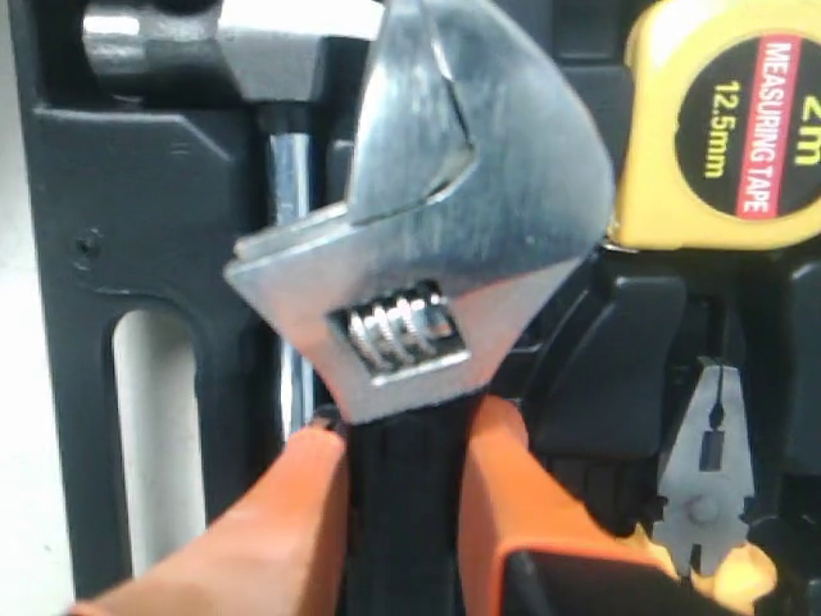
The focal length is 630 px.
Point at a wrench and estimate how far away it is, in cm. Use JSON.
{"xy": [423, 245], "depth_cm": 8.8}
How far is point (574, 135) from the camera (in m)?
0.08
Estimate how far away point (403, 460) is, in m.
0.11
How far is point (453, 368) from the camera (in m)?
0.10
